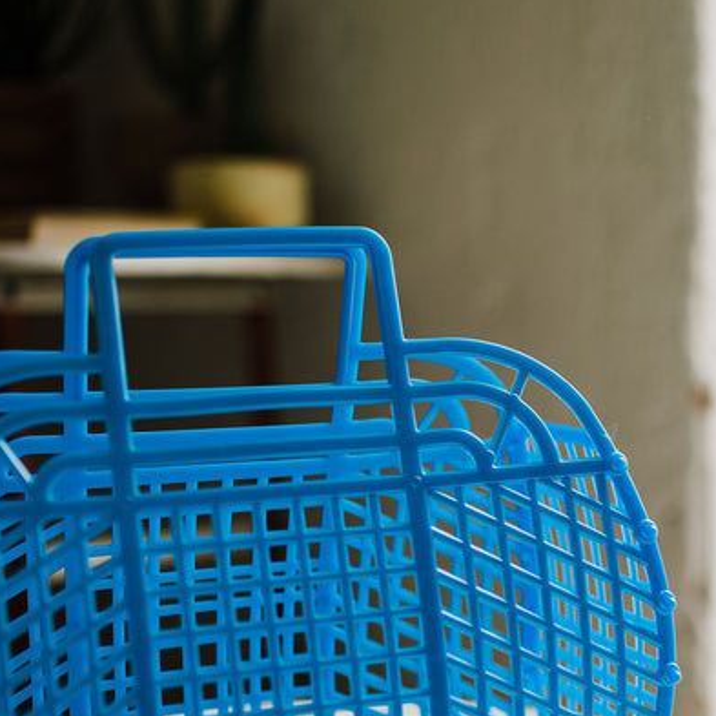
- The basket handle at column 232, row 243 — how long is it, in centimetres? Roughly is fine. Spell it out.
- Eleven centimetres
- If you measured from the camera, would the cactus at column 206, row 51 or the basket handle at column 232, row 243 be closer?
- The basket handle
